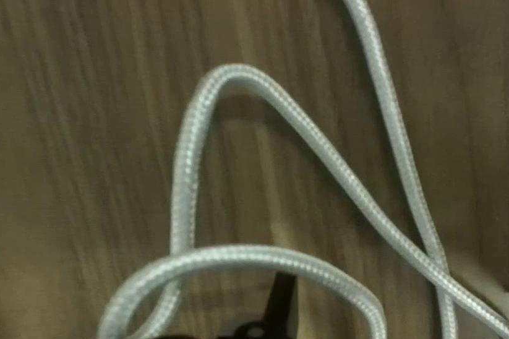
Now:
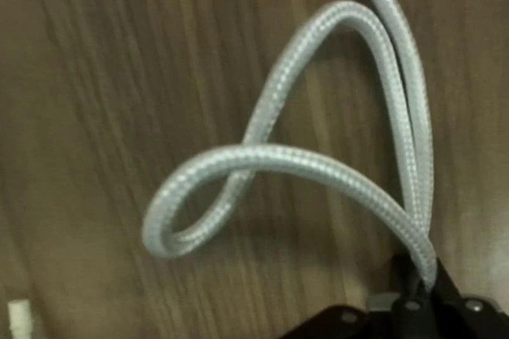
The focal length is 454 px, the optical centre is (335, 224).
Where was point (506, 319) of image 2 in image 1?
on the gripper
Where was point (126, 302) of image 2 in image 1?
[67, 294]
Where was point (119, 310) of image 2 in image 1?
[59, 301]
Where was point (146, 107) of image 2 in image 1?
[94, 103]
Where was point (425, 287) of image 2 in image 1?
on the gripper
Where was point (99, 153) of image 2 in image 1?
[48, 145]
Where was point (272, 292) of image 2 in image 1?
[210, 294]
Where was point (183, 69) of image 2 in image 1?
[132, 69]
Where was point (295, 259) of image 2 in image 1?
hidden
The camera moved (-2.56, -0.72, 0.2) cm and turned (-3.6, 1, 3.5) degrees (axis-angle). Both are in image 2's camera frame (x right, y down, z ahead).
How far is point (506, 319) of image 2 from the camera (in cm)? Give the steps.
In image 1: it moves with the camera, so can't triangulate
Depth by eye ≈ 12.8 cm
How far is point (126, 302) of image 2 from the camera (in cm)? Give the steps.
In image 1: (67, 294)
Lens distortion: small
Corrected for the turn = (67, 294) rotated by (3.6, -1, -3.5) degrees = (63, 282)
Parallax in x = 63 - 126 = -63 px
Pixels from centre = 63 - 335 = -272 px
Depth = (focal length · move right - pixels from centre · move ahead) / parallax = (454 · (-2.56) - (-272) · 0.2) / (-63) = (-1162.24 - (-54.4)) / (-63) = -1107.84 / (-63) = 17.6 cm
